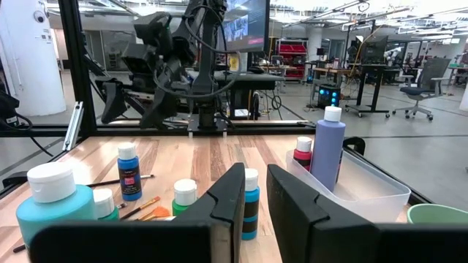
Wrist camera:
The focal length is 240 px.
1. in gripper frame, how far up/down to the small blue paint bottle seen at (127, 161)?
13 cm down
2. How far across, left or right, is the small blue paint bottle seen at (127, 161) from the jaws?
19 cm left
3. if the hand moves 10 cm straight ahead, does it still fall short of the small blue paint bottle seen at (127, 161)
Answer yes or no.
Yes
